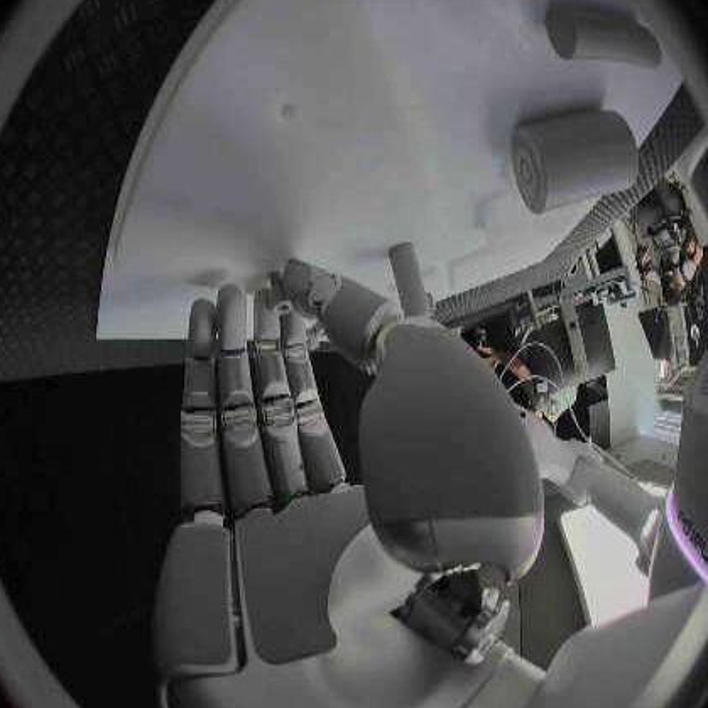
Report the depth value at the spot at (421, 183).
9 cm.

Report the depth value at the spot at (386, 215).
10 cm.

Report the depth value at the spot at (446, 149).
7 cm.

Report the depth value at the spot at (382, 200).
9 cm.

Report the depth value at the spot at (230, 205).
6 cm.

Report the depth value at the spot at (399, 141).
6 cm.

